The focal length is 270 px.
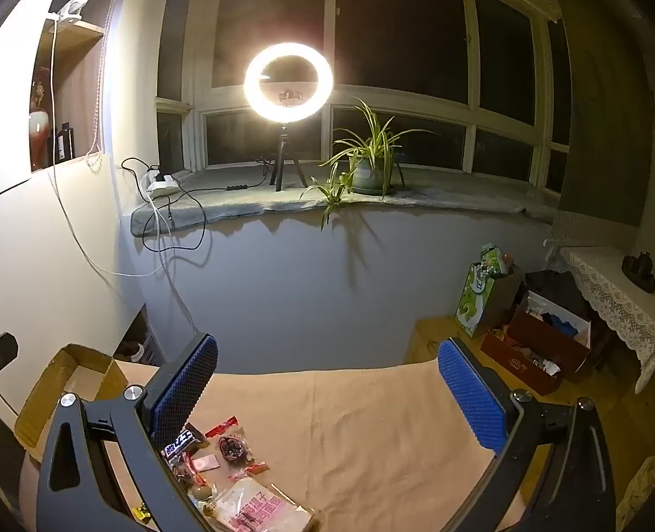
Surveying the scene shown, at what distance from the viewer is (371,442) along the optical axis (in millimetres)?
308

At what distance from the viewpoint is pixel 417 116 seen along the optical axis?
49.76 inches

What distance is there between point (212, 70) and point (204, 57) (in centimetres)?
9.9

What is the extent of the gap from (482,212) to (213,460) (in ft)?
2.961

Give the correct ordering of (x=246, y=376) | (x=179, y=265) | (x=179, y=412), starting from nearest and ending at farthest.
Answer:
(x=179, y=412)
(x=246, y=376)
(x=179, y=265)

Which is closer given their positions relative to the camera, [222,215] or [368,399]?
[368,399]

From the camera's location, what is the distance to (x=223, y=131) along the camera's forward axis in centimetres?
120.4

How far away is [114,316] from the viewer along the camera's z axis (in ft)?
1.889

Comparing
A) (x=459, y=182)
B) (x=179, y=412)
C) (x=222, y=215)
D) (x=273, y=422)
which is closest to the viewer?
(x=179, y=412)

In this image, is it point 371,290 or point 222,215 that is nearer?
point 222,215

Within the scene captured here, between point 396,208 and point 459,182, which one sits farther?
point 459,182

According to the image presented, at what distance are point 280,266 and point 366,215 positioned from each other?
0.910 ft

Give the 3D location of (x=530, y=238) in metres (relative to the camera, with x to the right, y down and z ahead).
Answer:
(0.771, -0.099, 0.803)

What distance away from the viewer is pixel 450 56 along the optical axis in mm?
1089

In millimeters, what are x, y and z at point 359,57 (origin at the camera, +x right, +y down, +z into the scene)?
(170, -1088, 1080)

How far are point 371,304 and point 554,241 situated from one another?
32.07 inches

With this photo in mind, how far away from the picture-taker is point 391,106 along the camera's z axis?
48.02 inches

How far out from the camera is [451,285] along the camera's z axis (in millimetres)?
848

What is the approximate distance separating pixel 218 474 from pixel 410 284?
737 millimetres

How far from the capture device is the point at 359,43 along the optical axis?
1037 mm

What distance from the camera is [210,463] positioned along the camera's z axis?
26.1 cm

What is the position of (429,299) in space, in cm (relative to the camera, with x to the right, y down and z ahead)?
(34.5, 11.4, 86.4)

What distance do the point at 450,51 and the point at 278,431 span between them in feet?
6.086
